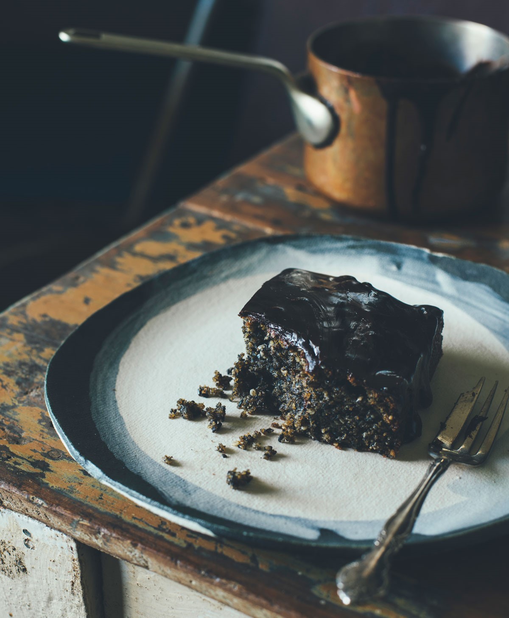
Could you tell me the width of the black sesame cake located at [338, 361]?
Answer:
About 7.4 cm
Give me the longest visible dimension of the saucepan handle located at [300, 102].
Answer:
About 14.8 cm
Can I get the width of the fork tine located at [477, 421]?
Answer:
About 0.4 cm
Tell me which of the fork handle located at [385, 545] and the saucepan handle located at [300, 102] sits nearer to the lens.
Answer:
The fork handle
